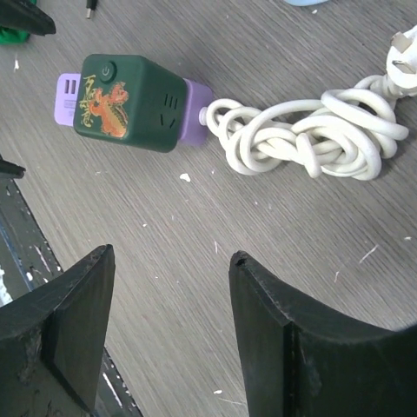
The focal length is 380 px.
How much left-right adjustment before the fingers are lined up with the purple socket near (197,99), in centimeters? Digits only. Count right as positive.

1.9

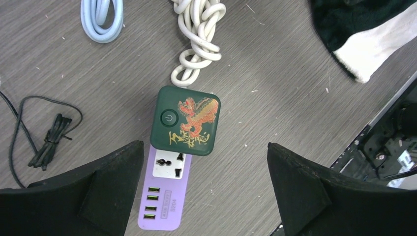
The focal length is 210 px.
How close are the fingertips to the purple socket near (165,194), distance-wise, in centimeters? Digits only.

12.4

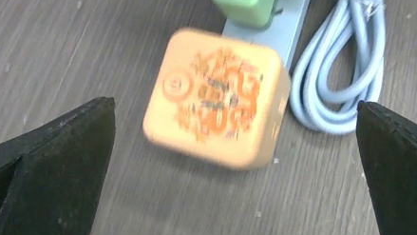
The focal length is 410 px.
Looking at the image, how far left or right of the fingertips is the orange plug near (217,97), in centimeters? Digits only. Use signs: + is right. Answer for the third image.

-0.8

